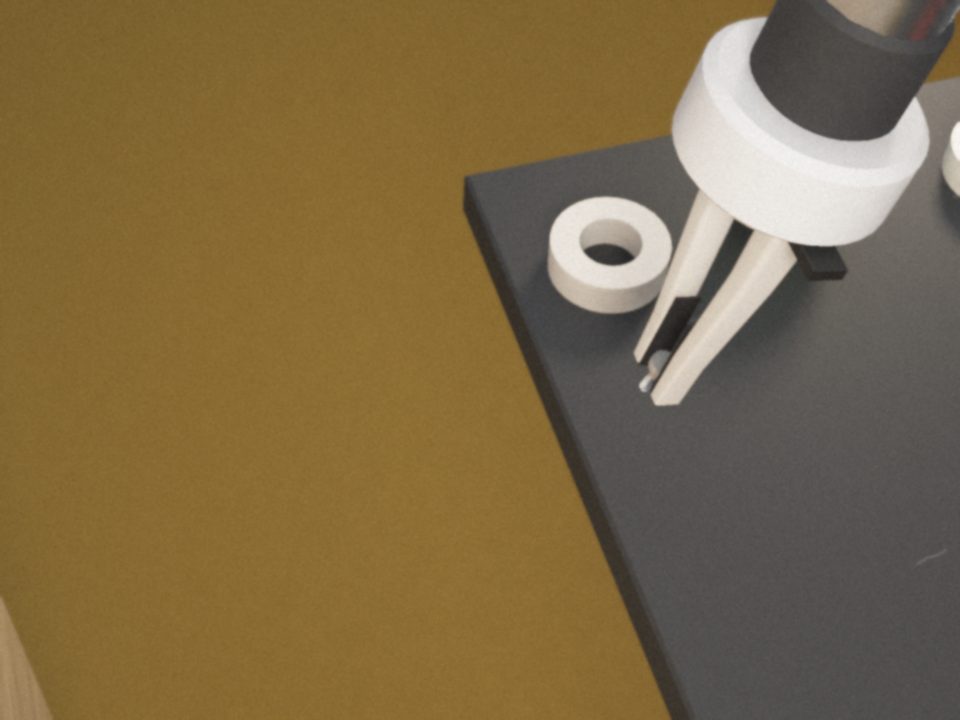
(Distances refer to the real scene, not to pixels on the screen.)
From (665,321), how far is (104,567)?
3.654 ft

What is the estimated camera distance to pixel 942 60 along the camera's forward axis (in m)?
2.142

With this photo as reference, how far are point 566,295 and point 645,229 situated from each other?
2.06 inches

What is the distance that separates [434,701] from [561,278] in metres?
0.857

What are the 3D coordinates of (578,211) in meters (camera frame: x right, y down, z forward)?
(0.050, -0.075, 0.799)

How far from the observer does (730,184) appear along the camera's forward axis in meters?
0.531

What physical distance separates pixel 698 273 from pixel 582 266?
0.157 meters

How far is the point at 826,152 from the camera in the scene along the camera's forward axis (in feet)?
1.702

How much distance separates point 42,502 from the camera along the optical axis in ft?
5.480

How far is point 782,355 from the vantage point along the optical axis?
0.772 m

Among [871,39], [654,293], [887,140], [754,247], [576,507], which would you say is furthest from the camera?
[576,507]

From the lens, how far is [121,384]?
1.766m

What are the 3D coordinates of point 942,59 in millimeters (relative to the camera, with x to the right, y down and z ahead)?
(627, -407, 2143)

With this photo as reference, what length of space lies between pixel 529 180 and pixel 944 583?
0.978 ft

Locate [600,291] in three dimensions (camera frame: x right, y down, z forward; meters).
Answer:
(0.059, -0.033, 0.772)

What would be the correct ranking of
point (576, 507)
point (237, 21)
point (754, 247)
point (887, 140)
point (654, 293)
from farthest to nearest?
point (237, 21), point (576, 507), point (654, 293), point (754, 247), point (887, 140)

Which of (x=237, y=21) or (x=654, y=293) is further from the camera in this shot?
(x=237, y=21)

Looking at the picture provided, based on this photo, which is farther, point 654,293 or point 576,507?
point 576,507

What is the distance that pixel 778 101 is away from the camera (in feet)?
1.707

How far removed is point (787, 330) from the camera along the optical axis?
782 mm

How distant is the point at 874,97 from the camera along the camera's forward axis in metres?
0.507

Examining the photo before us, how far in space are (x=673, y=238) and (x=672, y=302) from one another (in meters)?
0.191
